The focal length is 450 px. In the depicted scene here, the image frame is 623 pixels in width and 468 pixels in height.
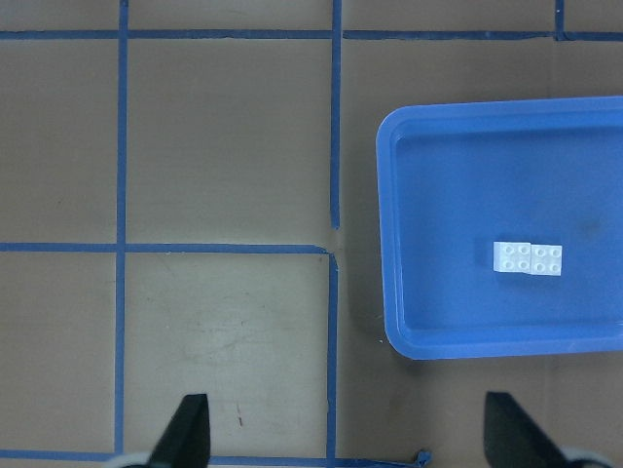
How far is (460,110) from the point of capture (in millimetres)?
470

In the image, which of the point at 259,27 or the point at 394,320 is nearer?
the point at 394,320

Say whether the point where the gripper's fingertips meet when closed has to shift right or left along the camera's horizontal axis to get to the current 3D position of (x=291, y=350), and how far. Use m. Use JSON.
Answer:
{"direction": "left", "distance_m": 0.038}

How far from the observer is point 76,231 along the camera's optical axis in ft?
1.68

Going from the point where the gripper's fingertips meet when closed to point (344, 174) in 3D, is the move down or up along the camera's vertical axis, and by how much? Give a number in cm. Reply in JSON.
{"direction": "up", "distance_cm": 12.7}

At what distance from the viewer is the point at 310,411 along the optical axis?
1.667 ft

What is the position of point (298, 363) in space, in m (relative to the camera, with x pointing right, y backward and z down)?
(-0.018, -0.508, 0.143)

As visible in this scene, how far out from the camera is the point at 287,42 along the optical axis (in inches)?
19.97

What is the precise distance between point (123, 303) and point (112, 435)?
15.1 cm

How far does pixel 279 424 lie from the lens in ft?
1.67

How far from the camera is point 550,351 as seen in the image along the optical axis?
473 mm

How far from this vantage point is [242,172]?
509mm

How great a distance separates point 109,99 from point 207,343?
298 mm

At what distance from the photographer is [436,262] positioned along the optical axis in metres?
0.50

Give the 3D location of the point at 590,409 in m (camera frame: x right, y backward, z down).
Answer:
(0.308, -0.501, 0.194)

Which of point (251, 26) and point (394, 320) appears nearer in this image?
point (394, 320)

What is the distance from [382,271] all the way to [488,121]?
20.0 cm

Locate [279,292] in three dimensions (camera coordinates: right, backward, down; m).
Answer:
(-0.038, -0.509, 0.063)

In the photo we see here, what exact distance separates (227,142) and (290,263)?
6.06 inches

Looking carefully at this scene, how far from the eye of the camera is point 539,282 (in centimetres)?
50.1

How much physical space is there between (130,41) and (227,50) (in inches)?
4.34

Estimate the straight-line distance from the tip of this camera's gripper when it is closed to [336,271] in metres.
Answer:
0.35

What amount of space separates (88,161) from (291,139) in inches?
9.16

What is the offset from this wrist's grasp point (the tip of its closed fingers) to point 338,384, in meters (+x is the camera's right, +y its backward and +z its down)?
(0.015, -0.347, 0.110)
